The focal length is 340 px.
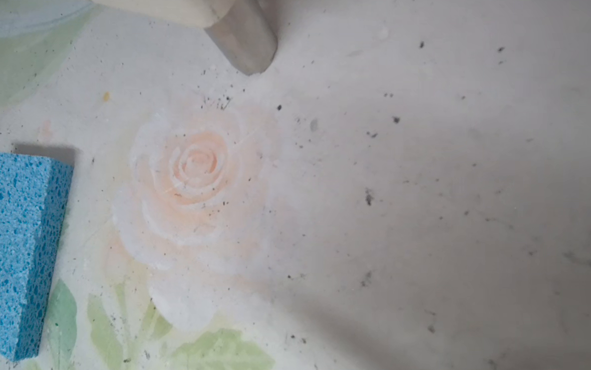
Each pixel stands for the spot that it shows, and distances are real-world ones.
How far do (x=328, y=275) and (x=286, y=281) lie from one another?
0.061ft

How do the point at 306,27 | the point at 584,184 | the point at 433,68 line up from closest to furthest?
the point at 584,184 → the point at 433,68 → the point at 306,27

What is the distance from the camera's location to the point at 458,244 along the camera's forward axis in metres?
0.133

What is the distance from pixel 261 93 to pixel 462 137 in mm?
88

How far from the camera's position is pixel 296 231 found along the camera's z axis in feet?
0.493

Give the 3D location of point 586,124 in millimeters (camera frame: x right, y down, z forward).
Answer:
(92, -17, 132)

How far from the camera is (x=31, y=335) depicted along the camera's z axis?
0.176 m

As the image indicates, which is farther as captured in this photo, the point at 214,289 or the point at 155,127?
the point at 155,127

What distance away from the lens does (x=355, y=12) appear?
16.6 cm

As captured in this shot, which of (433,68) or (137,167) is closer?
(433,68)

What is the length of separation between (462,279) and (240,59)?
12.7 cm

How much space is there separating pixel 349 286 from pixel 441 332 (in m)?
0.035

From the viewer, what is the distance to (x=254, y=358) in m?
0.142

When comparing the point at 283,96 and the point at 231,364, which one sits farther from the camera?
the point at 283,96

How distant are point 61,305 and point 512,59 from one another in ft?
0.826

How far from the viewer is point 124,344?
16.3cm

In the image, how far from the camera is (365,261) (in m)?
0.140

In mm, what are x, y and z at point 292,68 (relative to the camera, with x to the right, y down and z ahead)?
(-3, -50, 169)

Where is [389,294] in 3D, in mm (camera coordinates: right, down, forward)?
(35, 41, 134)

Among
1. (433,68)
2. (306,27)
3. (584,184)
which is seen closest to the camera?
(584,184)

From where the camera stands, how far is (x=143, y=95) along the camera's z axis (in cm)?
19.7

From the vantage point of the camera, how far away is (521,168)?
0.438ft

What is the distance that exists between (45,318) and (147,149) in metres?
0.124
